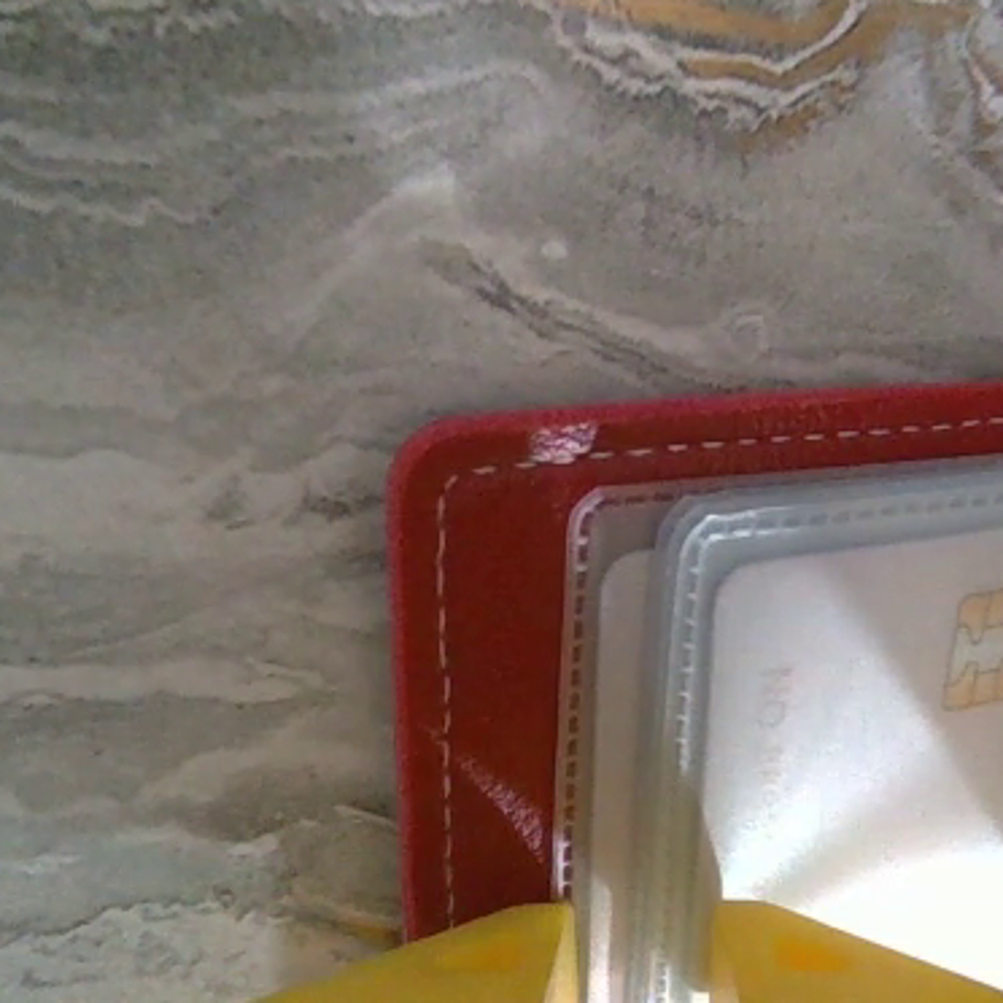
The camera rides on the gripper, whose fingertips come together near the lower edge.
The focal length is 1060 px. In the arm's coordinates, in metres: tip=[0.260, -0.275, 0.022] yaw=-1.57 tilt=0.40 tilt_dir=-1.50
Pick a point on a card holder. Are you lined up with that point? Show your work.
Card holder: at (478, 643)
Going straight down, the gripper lands at: (633, 949)
Error right in the picture ~ -0.011 m
Error up in the picture ~ 0.032 m
Picture right, in the arm's axes = (cos(yaw), sin(yaw)) = (cos(-1.57), sin(-1.57)) = (0.001, -1.000)
Picture up, in the arm's axes = (-sin(yaw), cos(yaw)) = (1.000, 0.001)
Move = error right * picture right + error up * picture up = -0.011 * (0.001, -1.000) + 0.032 * (1.000, 0.001) = (0.032, 0.011) m
Target = tip + move = (0.260, -0.275) + (0.032, 0.011) = (0.292, -0.264) m
Length of the move = sqrt(0.032**2 + 0.011**2) = 0.034 m
Lined up (within 0.02 m)? 0.034 >= 0.02, so no
